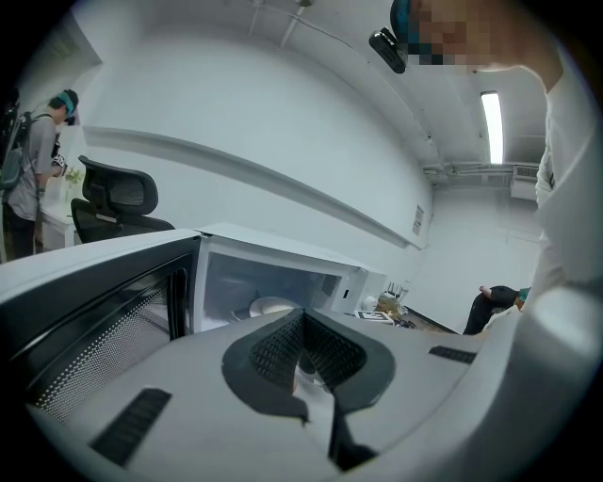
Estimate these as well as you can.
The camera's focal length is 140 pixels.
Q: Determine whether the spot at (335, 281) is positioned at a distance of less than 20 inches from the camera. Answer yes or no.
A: Yes
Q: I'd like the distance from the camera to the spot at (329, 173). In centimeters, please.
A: 133.9 centimeters
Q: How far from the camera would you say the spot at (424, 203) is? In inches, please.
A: 94.8 inches
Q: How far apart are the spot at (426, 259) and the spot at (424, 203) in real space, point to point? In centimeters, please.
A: 122.3 centimeters
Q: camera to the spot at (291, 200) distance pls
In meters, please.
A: 1.386 meters
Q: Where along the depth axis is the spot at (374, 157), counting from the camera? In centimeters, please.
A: 157.0 centimeters
